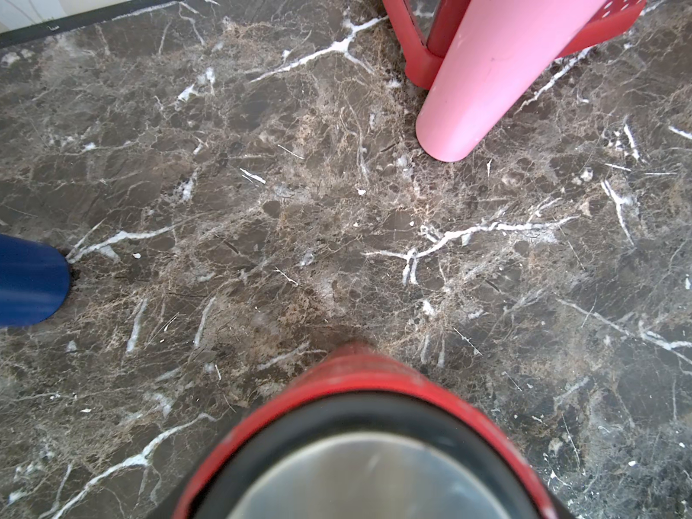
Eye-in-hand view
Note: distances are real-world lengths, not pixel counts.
From point (414, 261) to point (498, 457) it is 0.212 m.
The distance between the lens and point (414, 261) is 0.277 m.
Checking point (480, 287) against point (239, 453), the one with less depth is point (239, 453).
Between point (498, 457) and point (172, 161), the one that lies farther from the camera is point (172, 161).
The z-distance from the camera to point (438, 209) is 0.286 m.
In the real scene, point (525, 239) and point (172, 161) are separated by 0.349 m, point to point.
The range from the camera to point (525, 239) is 0.286 m.
